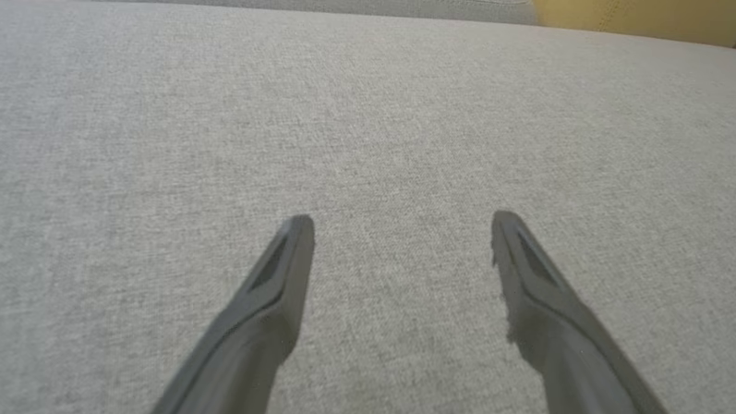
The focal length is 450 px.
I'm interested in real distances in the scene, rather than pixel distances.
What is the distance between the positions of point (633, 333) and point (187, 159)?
0.170 metres

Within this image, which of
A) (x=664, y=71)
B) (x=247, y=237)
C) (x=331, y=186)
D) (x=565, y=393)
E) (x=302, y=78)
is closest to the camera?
(x=565, y=393)

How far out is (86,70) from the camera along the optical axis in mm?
210

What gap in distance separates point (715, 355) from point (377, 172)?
13.7cm

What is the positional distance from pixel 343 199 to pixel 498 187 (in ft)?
0.217

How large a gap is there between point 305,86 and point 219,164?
2.75 inches

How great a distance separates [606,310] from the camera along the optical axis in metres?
0.151

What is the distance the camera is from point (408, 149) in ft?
0.642

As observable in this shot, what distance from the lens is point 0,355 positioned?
0.116m

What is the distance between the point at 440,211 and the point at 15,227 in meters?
0.138

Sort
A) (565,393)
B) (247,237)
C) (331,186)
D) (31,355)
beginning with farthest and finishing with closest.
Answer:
(331,186) > (247,237) > (31,355) > (565,393)

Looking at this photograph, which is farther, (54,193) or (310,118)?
(310,118)

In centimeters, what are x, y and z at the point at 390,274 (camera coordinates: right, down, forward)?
(0.7, 2.2, 14.8)

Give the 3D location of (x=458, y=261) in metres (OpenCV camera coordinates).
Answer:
(0.032, 0.019, 0.156)

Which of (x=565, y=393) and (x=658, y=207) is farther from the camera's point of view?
(x=658, y=207)

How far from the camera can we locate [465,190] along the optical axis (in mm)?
181

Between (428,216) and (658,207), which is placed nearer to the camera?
(428,216)

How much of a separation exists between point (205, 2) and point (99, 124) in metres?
0.316

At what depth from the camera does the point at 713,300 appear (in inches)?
6.36

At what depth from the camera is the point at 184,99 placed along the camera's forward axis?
0.658 feet

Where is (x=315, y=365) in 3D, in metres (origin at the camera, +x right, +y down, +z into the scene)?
(-0.014, 0.043, 0.125)

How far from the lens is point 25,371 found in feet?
0.374

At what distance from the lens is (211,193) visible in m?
0.162
